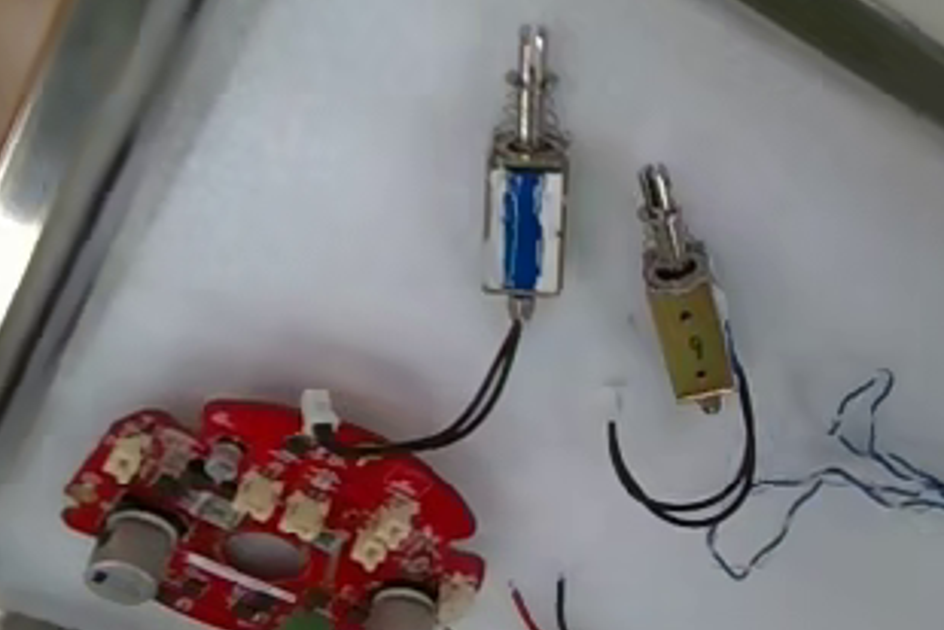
How wide do my fingers need to spread to hold the silver cylinder component at pixel (129, 555), in m? Number only.
=> 0.015
Can you tell how far the silver cylinder component at pixel (129, 555) is from the camera, in m? Number only.
=> 0.257
